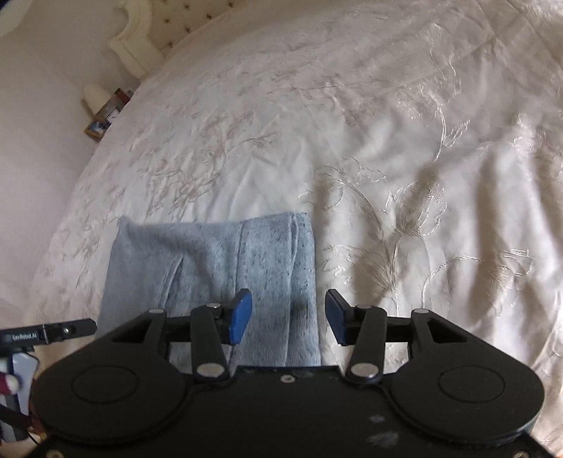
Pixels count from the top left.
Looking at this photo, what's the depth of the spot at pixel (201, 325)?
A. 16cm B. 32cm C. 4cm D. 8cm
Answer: D. 8cm
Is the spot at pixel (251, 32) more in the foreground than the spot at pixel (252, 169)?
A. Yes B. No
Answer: B. No
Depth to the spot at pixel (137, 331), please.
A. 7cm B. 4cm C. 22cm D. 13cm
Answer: A. 7cm
